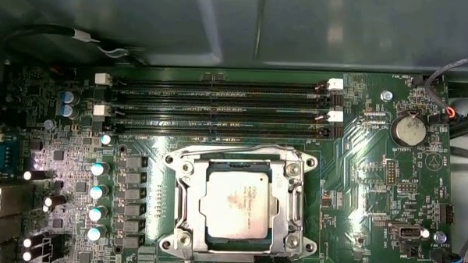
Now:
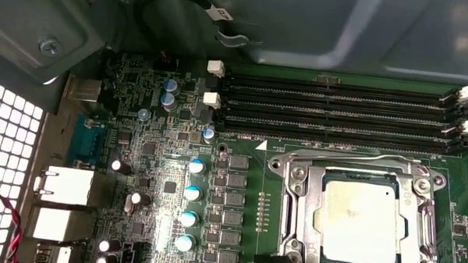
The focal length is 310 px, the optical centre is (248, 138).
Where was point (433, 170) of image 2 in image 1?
[306, 154]
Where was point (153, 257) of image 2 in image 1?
[73, 244]
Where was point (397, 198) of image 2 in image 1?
[270, 182]
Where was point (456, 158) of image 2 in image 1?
[329, 140]
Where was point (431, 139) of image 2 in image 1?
[306, 126]
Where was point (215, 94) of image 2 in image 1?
[103, 106]
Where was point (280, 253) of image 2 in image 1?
[174, 234]
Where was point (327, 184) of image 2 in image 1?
[211, 175]
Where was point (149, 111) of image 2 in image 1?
[54, 121]
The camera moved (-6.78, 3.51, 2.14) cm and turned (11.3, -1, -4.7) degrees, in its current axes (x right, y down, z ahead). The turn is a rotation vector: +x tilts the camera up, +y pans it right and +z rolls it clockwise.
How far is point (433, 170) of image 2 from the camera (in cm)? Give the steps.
Match in image 1: (306, 154)
Lens distortion: small
Without the rotation = (306, 154) rotated by (-11.3, 1, 4.7) degrees = (309, 222)
Disparity in x = 309 - 433 = -124 px
Pixels from centre = 309 - 248 = 61 px
Depth = (focal length * move right - pixels from centre * move ahead) / disparity = (310 * (-6.78) - 61 * 2.14) / (-124) = (-2101.8 - 130.54) / (-124) = -2232.34 / (-124) = 18.0 cm
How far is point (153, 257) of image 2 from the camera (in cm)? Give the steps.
Match in image 1: (73, 244)
Lens distortion: small
Without the rotation = (73, 244) rotated by (-11.3, 1, 4.7) degrees = (54, 300)
Disparity in x = 54 - 153 = -99 px
Pixels from centre = 54 - 248 = -194 px
Depth = (focal length * move right - pixels from centre * move ahead) / disparity = (310 * (-6.78) - (-194) * 2.14) / (-99) = (-2101.8 - (-415.16)) / (-99) = -1686.64 / (-99) = 17.0 cm
